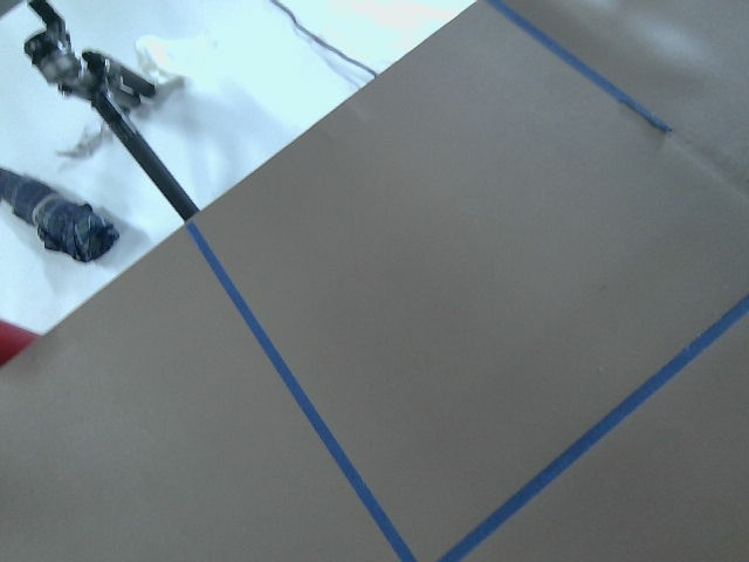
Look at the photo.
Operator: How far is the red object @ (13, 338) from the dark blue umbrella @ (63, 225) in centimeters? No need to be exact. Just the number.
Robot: 15
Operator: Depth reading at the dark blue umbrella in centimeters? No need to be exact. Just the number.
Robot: 66
